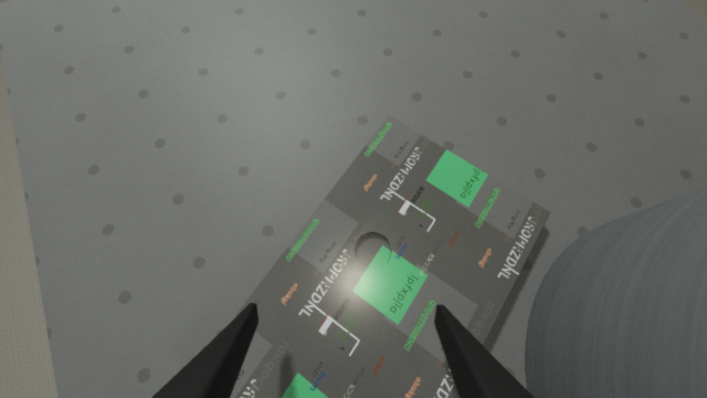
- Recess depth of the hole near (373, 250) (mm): 4
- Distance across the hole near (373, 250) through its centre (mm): 22
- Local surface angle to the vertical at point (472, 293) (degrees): 90
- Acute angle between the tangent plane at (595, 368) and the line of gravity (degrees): 3
